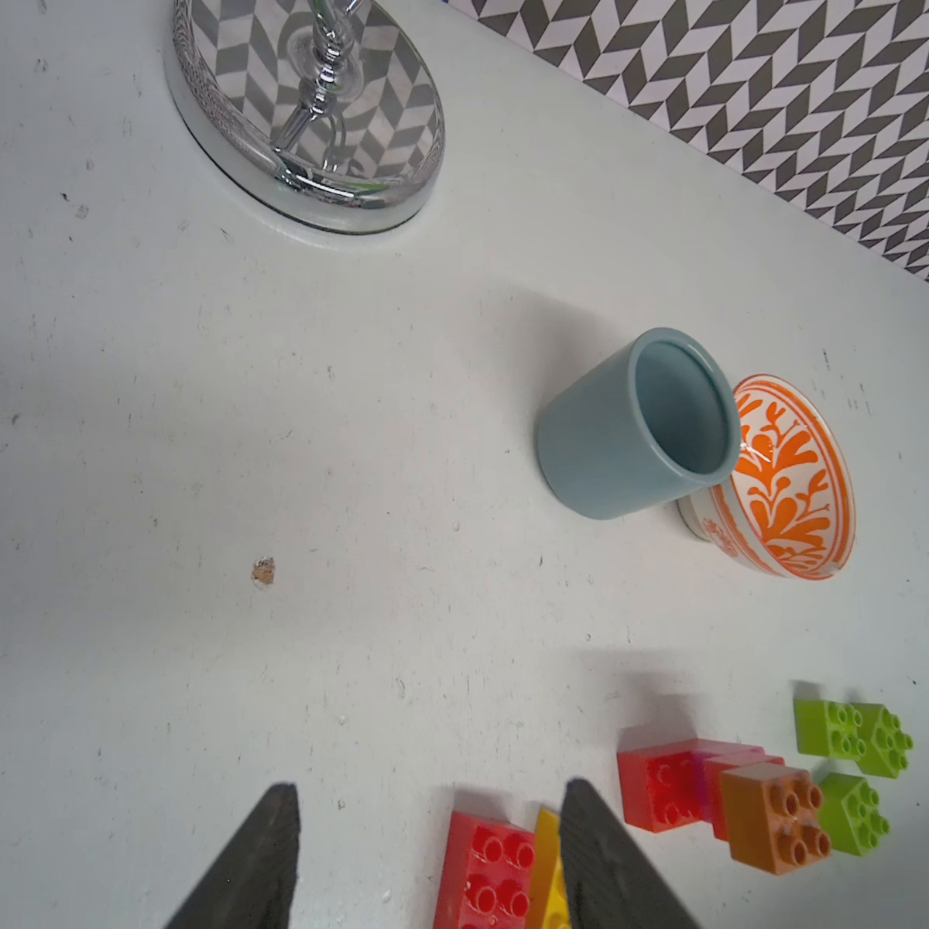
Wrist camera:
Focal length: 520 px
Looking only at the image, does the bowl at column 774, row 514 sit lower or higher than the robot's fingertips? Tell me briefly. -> The bowl at column 774, row 514 is higher in the image.
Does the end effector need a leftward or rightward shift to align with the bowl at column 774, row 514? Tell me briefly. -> Hmm, right.
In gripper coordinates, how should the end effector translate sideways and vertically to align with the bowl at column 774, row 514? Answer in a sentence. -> The sideways and vertical offset from the gripper's axis to the bowl at column 774, row 514 is 0.243 m right and 0.074 m down.
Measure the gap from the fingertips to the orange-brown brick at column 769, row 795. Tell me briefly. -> Around 0.199 m, I'd say.
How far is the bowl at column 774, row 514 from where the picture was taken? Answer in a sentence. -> I'd say 0.345 m.
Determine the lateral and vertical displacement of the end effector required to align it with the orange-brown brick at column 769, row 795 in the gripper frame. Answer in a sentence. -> The gripper should go 0.148 m right and 0.108 m down.
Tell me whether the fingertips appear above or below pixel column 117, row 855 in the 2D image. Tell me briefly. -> In the 2D image, the fingertips are above pixel column 117, row 855.
